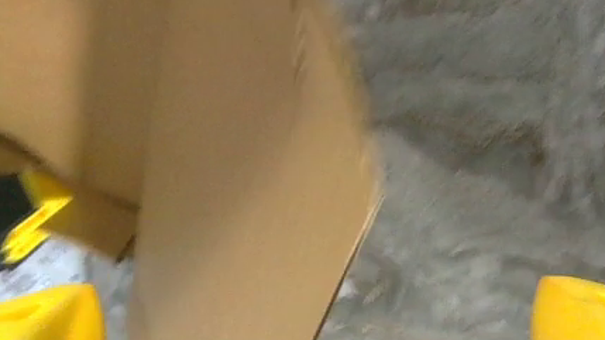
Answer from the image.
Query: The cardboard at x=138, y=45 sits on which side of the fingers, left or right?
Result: The answer is left.
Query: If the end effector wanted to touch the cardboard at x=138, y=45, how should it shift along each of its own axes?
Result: It's 11.8 cm left, 5.5 cm down and 28.5 cm forward.
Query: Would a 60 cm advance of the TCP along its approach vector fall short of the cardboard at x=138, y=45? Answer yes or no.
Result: No.
